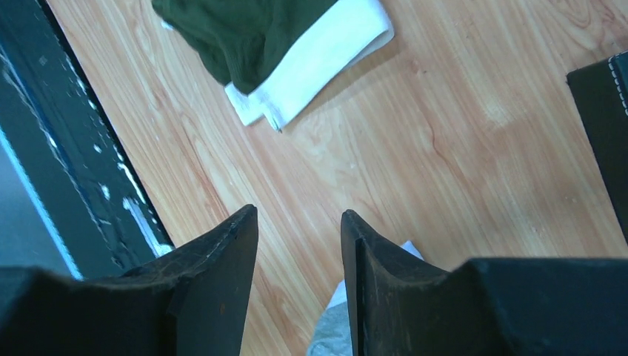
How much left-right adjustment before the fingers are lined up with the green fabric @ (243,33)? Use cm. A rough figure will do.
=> left 5
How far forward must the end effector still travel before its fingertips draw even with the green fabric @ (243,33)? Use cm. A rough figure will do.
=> 16
